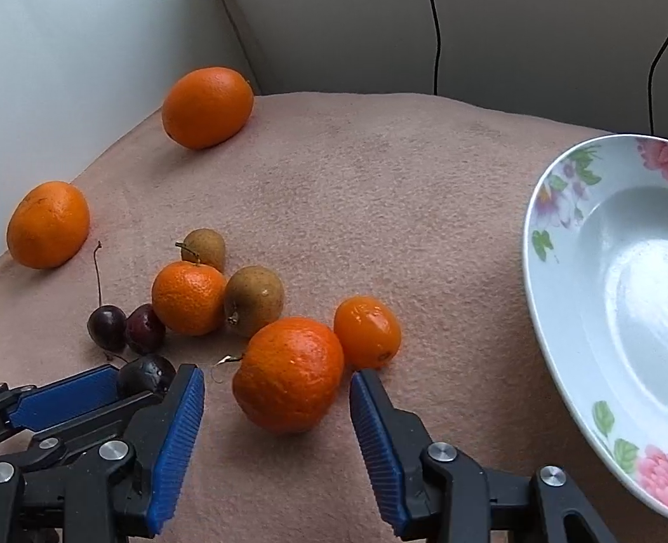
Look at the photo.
> Say which is more distant from the camera: the small kumquat seen at (x=367, y=332) or point (x=245, y=129).
Point (x=245, y=129)
> Say which is more distant from the camera: the larger tangerine seen at (x=289, y=375) or the flowered white plate seen at (x=581, y=232).
The flowered white plate
> Say which is more distant from the camera: point (x=106, y=345) or point (x=53, y=442).
Point (x=106, y=345)
> Say which is more distant from the camera: point (x=561, y=336) or point (x=91, y=4).
Point (x=91, y=4)
